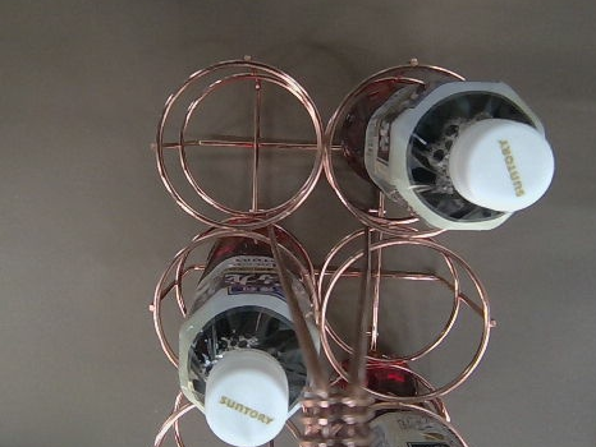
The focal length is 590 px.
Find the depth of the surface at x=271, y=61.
about 0.406m

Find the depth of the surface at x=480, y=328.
about 0.423m

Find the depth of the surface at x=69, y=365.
about 0.449m

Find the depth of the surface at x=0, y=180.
about 0.432m

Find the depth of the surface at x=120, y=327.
about 0.442m

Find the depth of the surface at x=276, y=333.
about 0.240m

